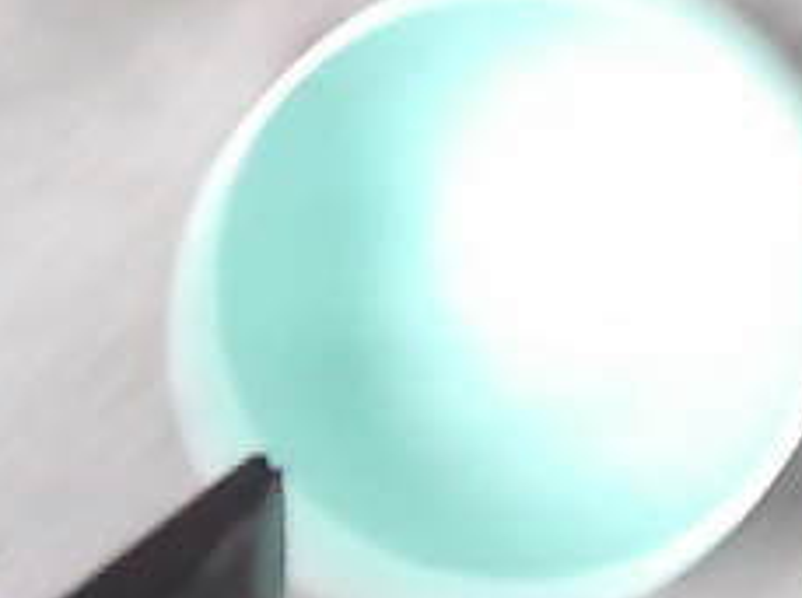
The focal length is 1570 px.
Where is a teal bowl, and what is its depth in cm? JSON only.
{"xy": [513, 267], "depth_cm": 34.0}
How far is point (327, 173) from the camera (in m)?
0.32
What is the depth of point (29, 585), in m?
0.34
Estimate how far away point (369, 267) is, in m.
0.33
